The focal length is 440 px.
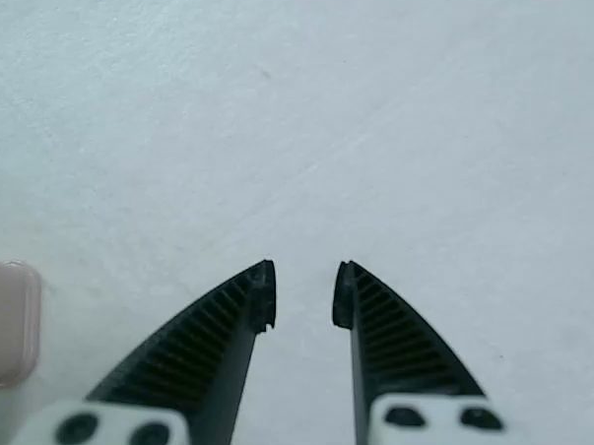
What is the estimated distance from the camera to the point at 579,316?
24.4 cm

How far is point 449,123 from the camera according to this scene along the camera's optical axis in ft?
0.943

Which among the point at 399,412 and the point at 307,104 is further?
the point at 307,104

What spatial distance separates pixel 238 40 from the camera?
0.322 m

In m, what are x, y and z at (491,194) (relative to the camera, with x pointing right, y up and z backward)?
(0.118, 0.017, -0.270)

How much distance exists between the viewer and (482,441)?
7.2cm

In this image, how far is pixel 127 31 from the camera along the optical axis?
1.087ft

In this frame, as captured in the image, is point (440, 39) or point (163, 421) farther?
point (440, 39)

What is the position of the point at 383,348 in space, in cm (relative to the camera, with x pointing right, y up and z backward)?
(1.9, -2.7, -9.6)

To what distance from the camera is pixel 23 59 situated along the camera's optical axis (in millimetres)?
330

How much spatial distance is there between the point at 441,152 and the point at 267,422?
7.51 inches

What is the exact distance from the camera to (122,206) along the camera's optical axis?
0.936ft

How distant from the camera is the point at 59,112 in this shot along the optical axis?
312mm

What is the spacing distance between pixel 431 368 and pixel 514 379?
0.179m

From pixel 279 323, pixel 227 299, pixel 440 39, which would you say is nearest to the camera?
pixel 227 299

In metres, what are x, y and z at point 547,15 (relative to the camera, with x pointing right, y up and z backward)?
(0.175, 0.145, -0.309)

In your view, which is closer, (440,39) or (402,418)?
(402,418)

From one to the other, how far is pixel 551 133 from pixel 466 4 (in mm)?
113

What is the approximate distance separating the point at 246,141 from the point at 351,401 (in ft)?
0.562

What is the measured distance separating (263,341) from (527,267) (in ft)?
0.514

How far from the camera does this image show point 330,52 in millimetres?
312

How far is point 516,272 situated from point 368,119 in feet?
0.427

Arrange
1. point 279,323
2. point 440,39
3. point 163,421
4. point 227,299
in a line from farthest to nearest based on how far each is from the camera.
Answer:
1. point 440,39
2. point 279,323
3. point 227,299
4. point 163,421
